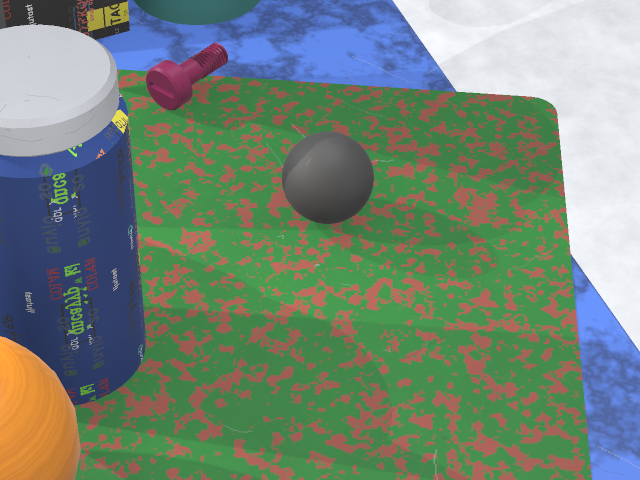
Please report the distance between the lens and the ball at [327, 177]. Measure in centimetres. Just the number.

57.4

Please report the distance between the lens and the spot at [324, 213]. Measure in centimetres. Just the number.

58.1

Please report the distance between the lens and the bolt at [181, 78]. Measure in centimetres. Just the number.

64.6

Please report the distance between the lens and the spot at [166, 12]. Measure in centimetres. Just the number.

71.3

